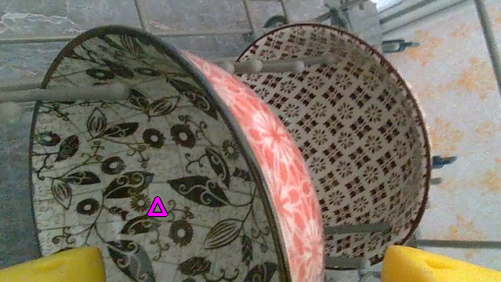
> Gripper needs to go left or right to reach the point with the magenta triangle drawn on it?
Left.
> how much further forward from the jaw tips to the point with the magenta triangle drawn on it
Approx. 0.052 m.
